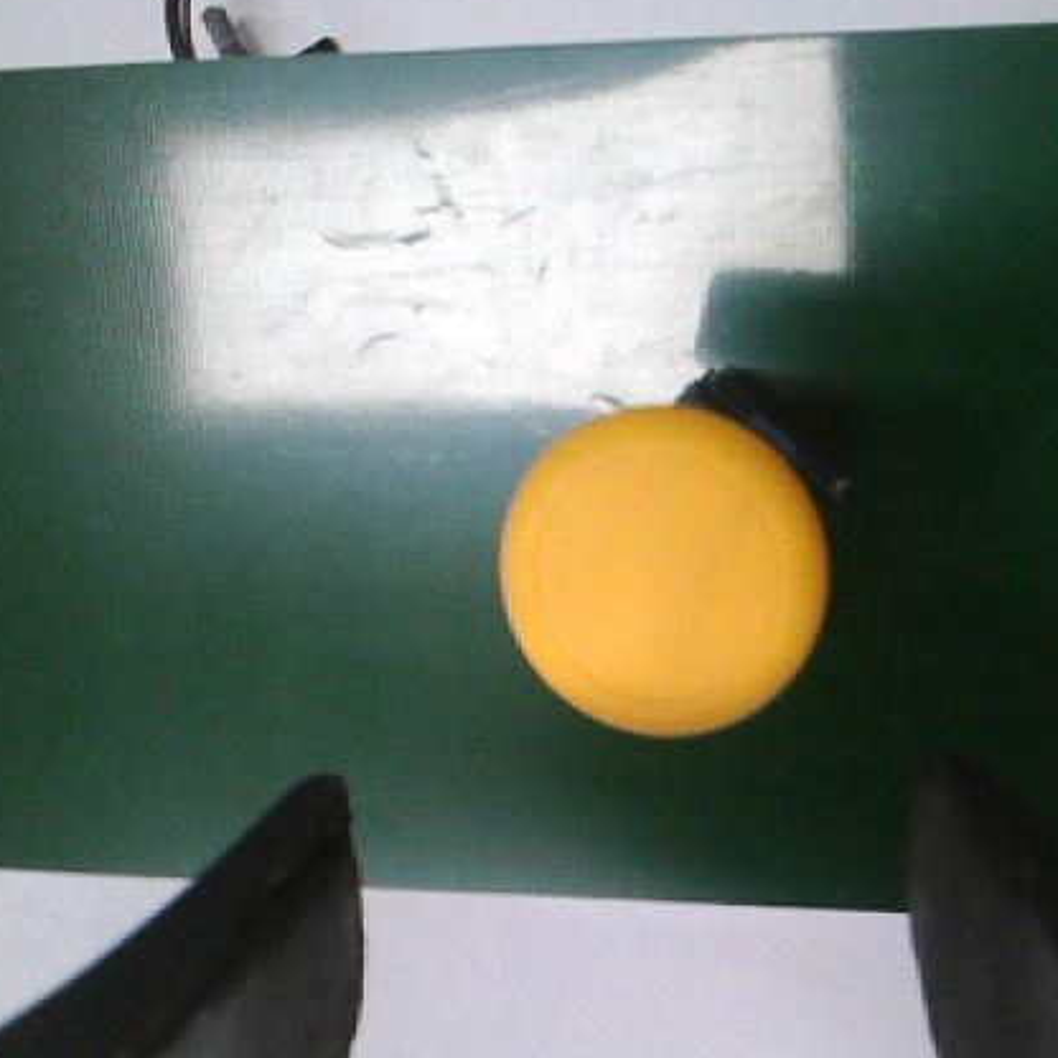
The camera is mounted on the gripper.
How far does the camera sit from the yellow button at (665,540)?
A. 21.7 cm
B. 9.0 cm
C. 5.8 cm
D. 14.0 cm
D.
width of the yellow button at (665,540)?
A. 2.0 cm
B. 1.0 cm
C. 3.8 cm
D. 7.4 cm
C.
